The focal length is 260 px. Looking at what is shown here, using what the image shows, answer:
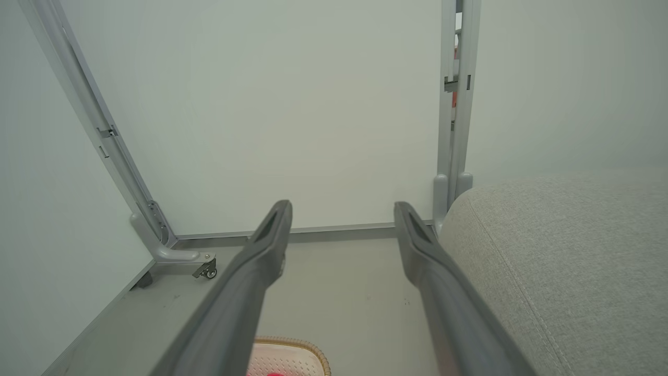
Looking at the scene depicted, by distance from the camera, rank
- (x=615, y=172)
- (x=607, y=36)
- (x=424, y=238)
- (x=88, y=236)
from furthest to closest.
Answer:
1. (x=88, y=236)
2. (x=607, y=36)
3. (x=615, y=172)
4. (x=424, y=238)

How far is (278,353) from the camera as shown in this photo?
43.9cm

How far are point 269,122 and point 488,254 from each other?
590 millimetres

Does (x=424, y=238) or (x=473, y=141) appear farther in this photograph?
(x=473, y=141)

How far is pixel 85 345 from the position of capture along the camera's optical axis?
25.40 inches

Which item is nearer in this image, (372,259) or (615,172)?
(615,172)

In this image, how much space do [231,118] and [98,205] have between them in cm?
41.3

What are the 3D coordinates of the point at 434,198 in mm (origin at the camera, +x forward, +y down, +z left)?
(746, 32, -292)

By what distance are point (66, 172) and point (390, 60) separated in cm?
81.2

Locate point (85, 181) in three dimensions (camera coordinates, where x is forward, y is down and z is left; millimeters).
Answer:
(614, -15, 628)

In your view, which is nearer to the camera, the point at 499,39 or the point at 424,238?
the point at 424,238

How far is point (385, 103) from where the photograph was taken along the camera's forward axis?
2.123 feet

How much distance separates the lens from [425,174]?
724 millimetres

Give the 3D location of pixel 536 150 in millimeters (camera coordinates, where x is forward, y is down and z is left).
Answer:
(657, -97, -528)

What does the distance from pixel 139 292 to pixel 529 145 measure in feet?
4.021

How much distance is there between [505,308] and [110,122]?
100.2 centimetres

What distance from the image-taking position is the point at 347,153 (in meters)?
0.718

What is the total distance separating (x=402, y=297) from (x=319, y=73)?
59.8 centimetres

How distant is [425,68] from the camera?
60.2cm

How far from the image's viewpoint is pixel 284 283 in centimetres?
74.3

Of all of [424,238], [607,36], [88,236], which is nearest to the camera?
[424,238]

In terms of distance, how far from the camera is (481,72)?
1.938 feet

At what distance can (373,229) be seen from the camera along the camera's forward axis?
90.6 cm
